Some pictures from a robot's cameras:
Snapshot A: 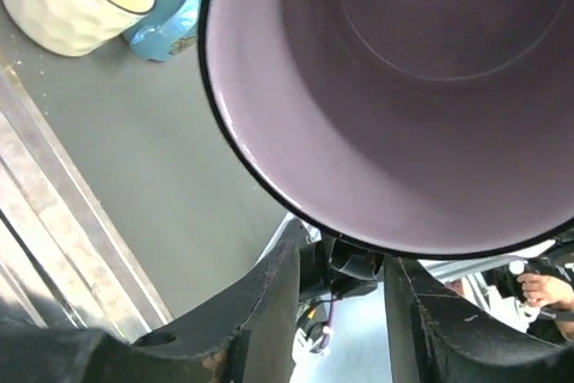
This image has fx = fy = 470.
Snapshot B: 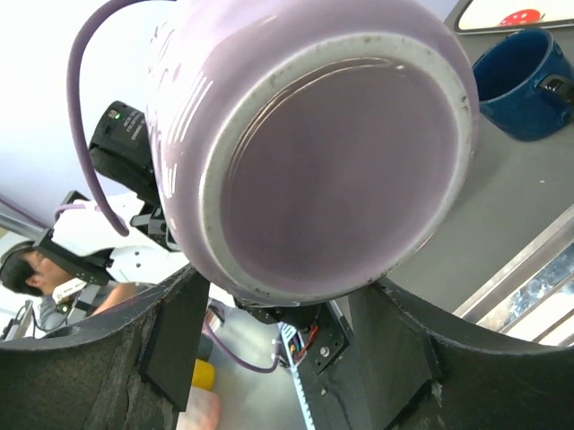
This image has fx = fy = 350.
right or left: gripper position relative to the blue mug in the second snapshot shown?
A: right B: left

B: left

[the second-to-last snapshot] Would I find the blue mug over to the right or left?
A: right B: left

B: left

